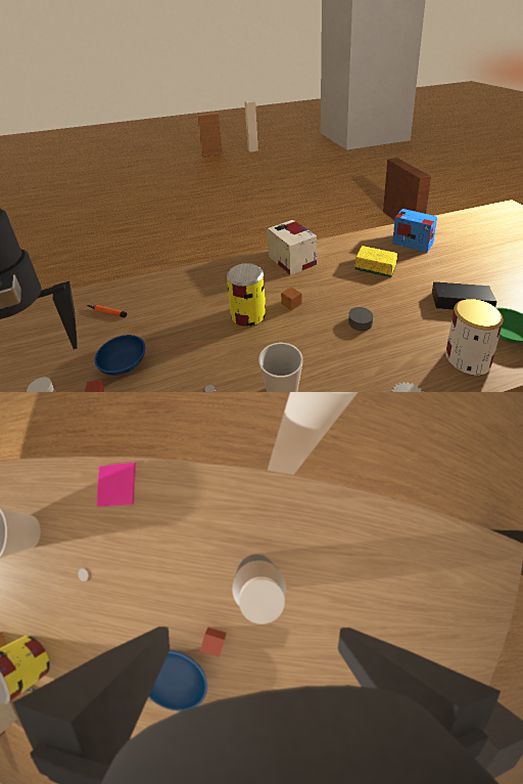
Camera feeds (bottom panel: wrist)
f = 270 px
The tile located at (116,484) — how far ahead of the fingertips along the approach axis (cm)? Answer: 17.8cm
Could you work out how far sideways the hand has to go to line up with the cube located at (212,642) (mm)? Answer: left by 40mm
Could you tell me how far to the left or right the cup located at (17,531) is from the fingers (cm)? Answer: left by 29.7cm
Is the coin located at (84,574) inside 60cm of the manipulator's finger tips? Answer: yep
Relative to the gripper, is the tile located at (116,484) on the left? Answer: yep
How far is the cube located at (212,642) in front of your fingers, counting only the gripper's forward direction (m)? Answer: 0.153m
